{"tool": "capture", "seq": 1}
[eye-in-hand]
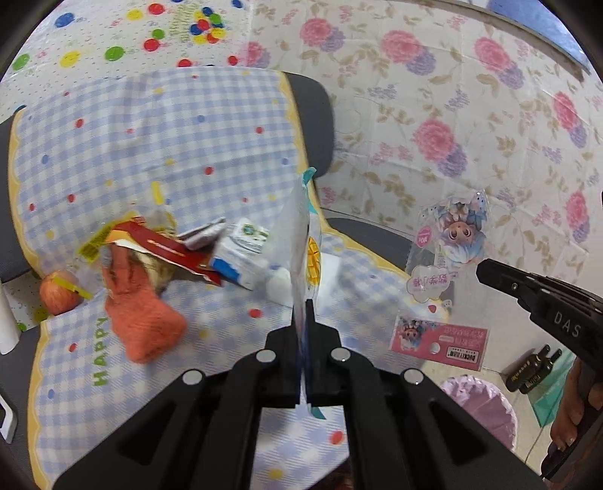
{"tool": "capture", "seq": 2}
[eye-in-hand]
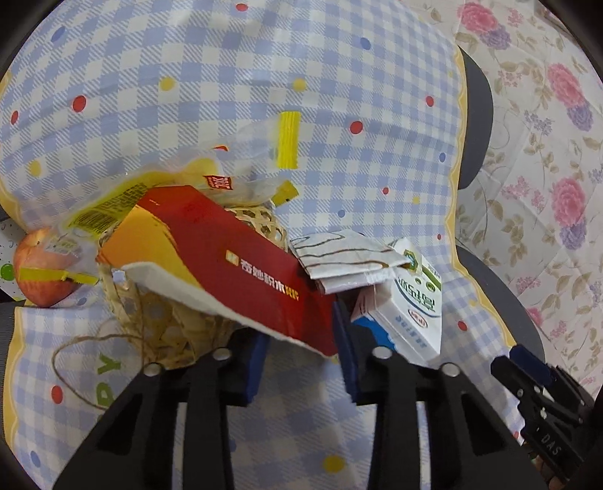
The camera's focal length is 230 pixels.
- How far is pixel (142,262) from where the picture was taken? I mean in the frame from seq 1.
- 8.6 inches.
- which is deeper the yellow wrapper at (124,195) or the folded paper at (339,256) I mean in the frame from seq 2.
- The folded paper.
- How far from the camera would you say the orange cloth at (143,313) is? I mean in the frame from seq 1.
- 7.7 inches.
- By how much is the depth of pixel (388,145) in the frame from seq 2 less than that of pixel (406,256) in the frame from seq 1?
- 6.2 inches.
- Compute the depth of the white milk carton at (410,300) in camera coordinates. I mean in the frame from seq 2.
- 6.2 inches.
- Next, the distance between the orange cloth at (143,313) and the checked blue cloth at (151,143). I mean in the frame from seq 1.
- 10.4 inches.
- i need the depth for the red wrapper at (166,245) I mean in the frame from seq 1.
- 10.3 inches.
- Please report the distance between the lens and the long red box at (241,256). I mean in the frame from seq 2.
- 4.6 inches.
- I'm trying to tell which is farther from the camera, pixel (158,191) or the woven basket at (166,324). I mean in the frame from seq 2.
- The woven basket at (166,324).
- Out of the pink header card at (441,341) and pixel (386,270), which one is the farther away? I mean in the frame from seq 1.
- Pixel (386,270).
